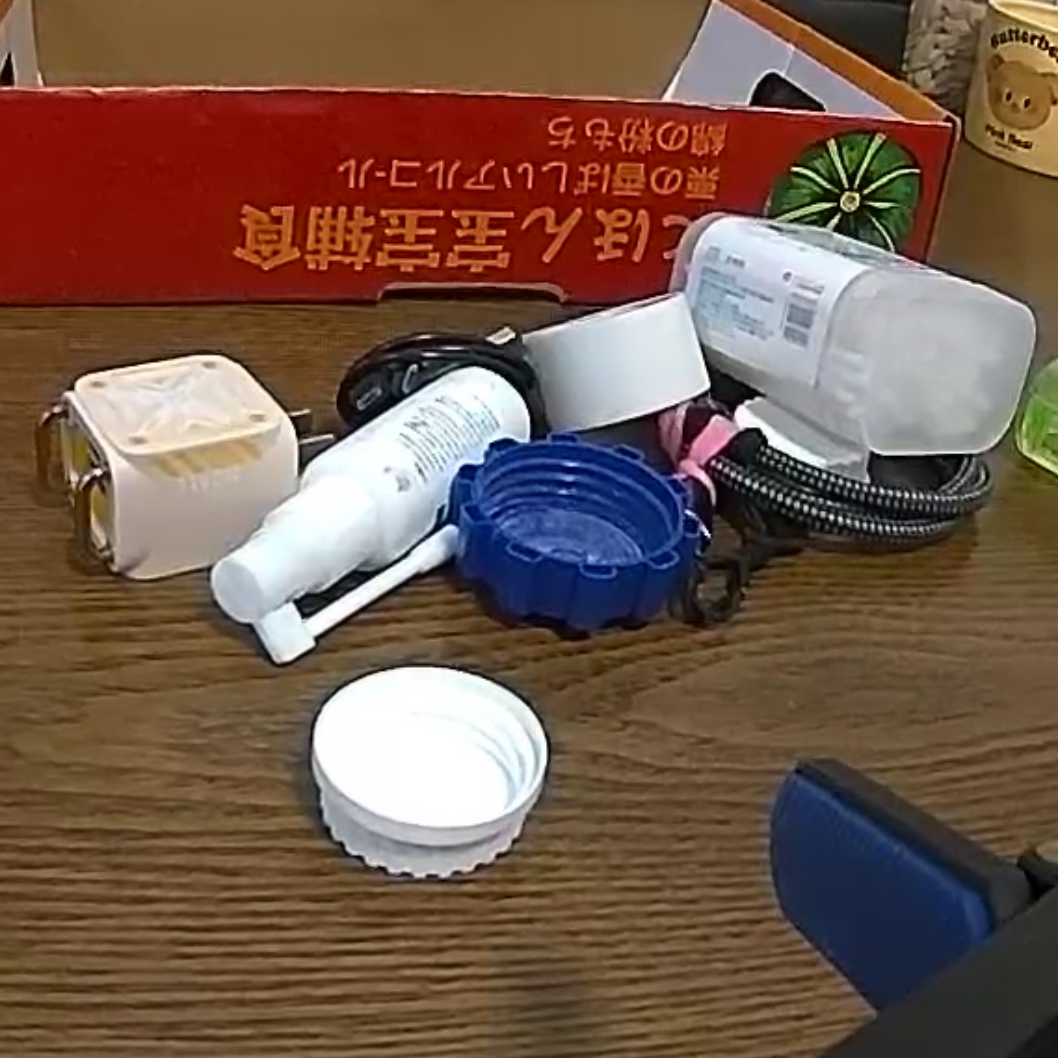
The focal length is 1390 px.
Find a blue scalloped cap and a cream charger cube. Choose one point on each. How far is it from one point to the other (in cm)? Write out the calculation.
Blue scalloped cap: pixel (566, 530), depth ~ 30.3 cm
Cream charger cube: pixel (175, 465), depth ~ 29.0 cm
Offset across the image ~ 8.6 cm
Depth offset = 30.3 - 29.0 = 1.3 cm
Distance = sqrt(offset across the image**2 + depth offset**2) = sqrt(8.6**2 + 1.3**2) = 8.7 cm
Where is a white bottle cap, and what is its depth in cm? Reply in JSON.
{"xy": [430, 772], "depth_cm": 22.9}
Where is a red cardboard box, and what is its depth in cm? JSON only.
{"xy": [343, 205], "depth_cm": 41.6}
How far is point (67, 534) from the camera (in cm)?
31.7
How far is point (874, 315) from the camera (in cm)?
32.0
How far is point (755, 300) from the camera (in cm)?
34.2
